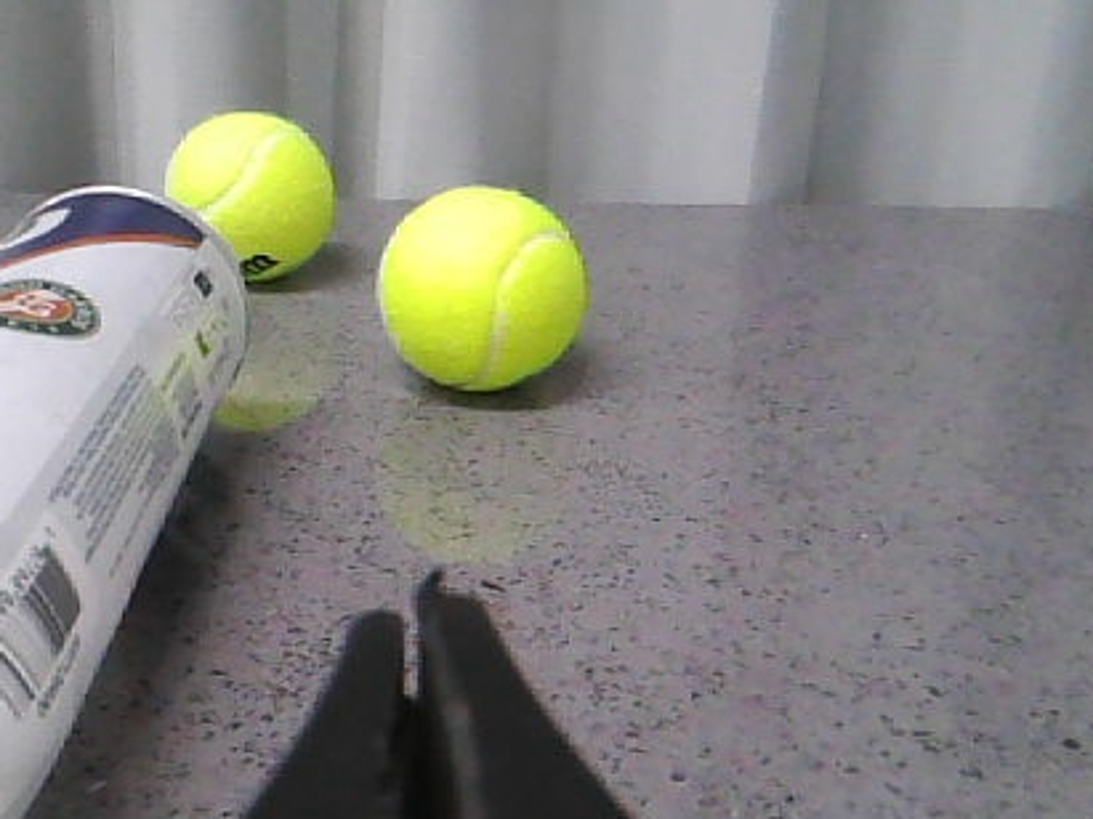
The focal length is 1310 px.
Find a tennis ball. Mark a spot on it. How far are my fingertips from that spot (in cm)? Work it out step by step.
Where the fingertips would meet: at (429, 703), depth ≈ 11.7 cm
Tennis ball: at (485, 275), depth ≈ 39.9 cm
Ahead = object depth − fingertip depth = 39.9 − 11.7 = 28.2 cm
Right of the fingertips ≈ 2.4 cm
Down from the fingertips ≈ -5.3 cm
Distance = √(ahead² + right² + down²) = √(28.2² + 2.4² + (-5.3)²) = 28.8 cm
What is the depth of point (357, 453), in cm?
38.9
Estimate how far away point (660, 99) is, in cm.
65.5
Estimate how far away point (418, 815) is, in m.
0.089
